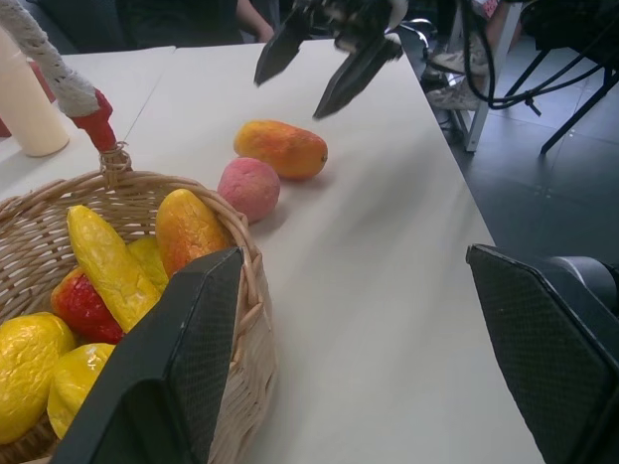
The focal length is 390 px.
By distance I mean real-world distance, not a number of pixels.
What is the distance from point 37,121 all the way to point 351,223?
0.414 m

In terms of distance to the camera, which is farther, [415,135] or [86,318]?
[415,135]

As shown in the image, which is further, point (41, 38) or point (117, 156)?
point (117, 156)

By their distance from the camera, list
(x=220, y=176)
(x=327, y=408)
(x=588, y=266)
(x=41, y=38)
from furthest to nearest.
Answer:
(x=220, y=176), (x=588, y=266), (x=327, y=408), (x=41, y=38)

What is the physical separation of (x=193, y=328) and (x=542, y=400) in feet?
0.211

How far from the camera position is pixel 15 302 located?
10.74 inches

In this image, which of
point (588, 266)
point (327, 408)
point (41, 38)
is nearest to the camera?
point (41, 38)

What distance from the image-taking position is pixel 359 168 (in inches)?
16.77

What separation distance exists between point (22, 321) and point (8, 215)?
0.236 ft

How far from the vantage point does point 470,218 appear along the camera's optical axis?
36.3cm

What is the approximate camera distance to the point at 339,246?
13.64 inches

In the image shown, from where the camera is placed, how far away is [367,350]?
272 mm

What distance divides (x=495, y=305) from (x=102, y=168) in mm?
271

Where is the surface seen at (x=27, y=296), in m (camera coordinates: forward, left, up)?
(0.279, 0.203, -0.047)

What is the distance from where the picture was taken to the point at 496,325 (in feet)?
0.290

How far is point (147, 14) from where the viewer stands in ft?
3.280

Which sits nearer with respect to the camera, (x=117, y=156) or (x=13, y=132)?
(x=117, y=156)

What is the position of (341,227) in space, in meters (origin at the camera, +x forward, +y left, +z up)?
(0.364, -0.029, 0.005)

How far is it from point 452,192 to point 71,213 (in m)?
0.333

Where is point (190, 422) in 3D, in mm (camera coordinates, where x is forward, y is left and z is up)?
(64, 20, -31)

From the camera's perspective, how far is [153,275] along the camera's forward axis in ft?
0.911

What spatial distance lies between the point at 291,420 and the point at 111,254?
6.43 inches

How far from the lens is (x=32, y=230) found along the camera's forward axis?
27.2 cm
